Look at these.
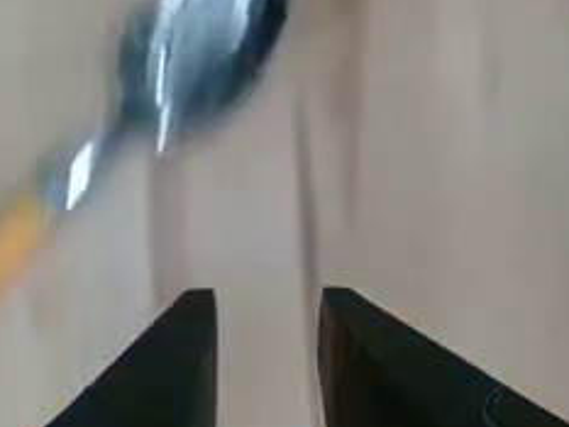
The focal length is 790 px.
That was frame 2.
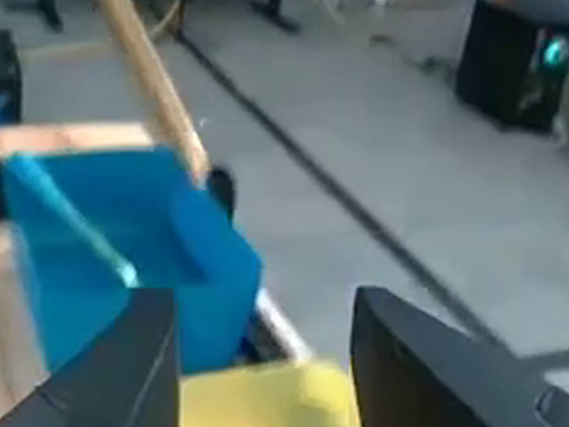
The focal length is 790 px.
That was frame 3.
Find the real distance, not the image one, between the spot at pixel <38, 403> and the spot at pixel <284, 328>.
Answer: Approx. 43.3 centimeters.
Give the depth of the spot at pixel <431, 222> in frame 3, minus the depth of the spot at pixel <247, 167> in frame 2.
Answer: 241.6 centimeters.
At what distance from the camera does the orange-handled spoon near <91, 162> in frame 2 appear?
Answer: Approx. 22.7 centimeters.
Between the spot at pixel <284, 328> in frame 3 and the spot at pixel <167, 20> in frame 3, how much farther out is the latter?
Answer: Approx. 379.5 centimeters.
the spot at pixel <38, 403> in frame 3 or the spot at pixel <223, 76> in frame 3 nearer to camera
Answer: The spot at pixel <38, 403> in frame 3.
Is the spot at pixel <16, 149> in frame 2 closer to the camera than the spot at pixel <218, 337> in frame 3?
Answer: Yes.
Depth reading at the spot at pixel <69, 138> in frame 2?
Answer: Approx. 23.1 centimeters.
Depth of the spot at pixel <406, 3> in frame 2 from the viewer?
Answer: Approx. 23.1 centimeters.
